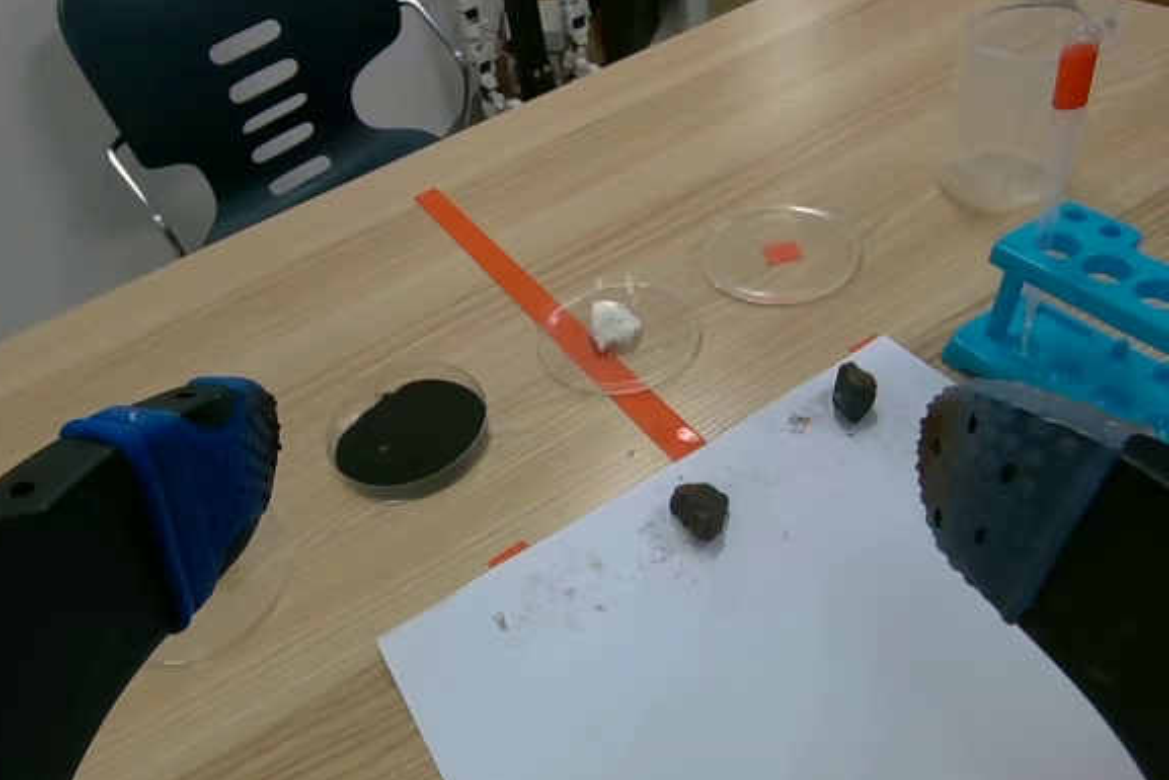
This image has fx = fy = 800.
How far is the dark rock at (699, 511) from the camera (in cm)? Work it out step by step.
Actual size ≈ 2.4 cm
Edges: (699, 485), (699, 539)
Size in the image = 539 - 485 = 54 px
Distance from the camera = focal length × actual size / size in the image = 800 × 2.4 / 54 = 35.6 cm
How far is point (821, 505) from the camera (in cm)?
35.5
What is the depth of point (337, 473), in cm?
42.3
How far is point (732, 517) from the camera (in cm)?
36.0
